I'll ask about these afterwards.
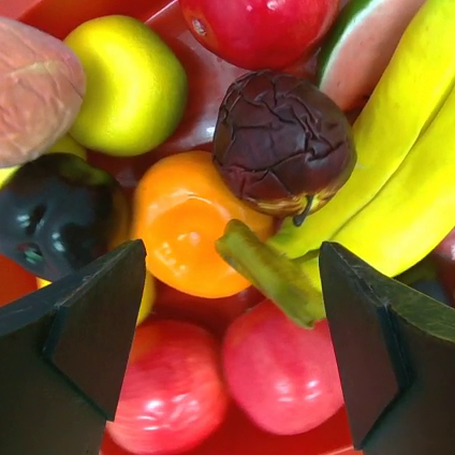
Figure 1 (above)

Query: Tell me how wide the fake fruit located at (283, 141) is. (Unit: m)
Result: approx. 0.066 metres
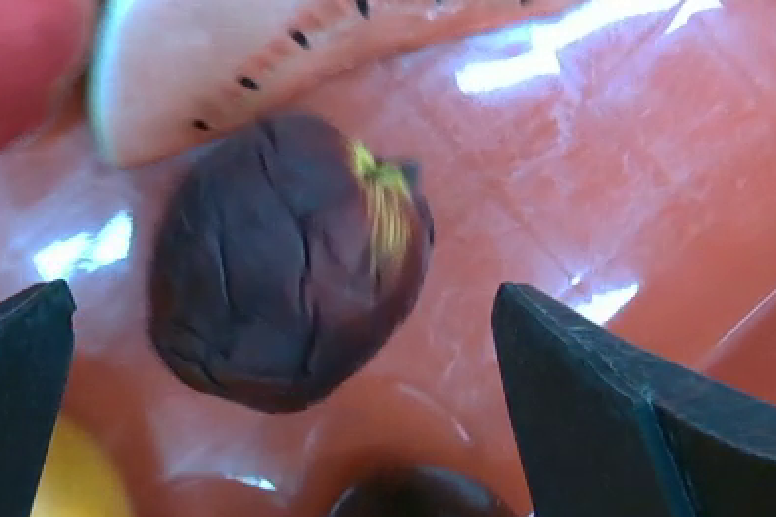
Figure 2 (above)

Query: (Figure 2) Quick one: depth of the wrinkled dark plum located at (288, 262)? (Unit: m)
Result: approx. 0.159 metres
